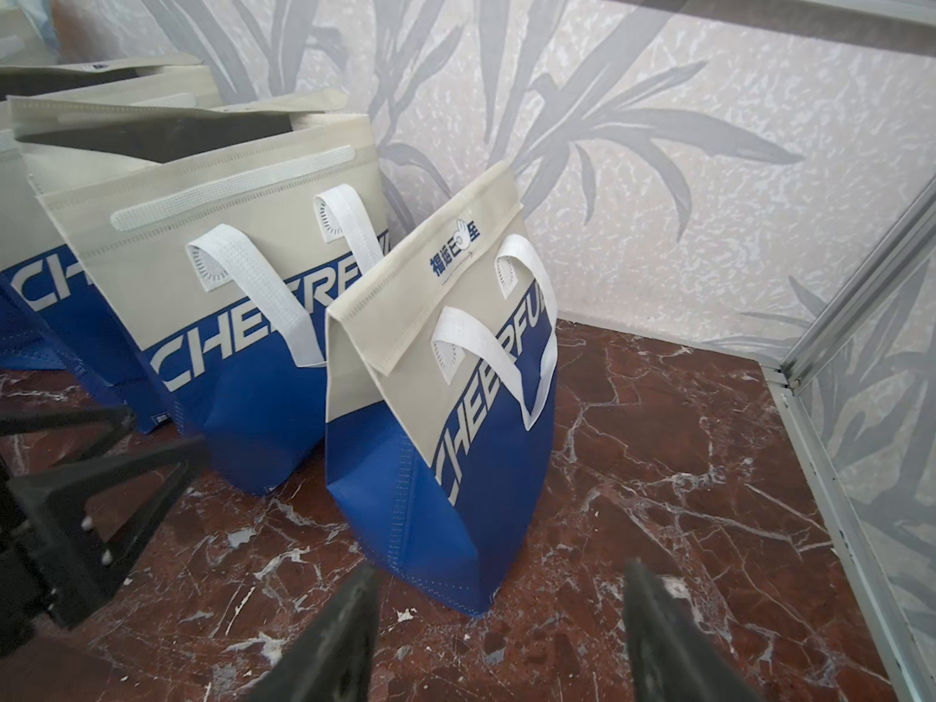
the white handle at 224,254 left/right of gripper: left
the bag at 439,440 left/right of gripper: left
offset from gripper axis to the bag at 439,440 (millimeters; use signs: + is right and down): -32, 42
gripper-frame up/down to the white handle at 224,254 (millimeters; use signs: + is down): -29
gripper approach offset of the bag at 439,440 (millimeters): 103
